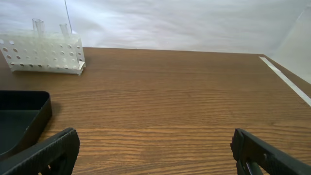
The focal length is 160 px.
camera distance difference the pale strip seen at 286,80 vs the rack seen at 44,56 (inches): 4.6
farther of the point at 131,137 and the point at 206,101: point at 206,101
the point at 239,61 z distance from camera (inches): 23.3
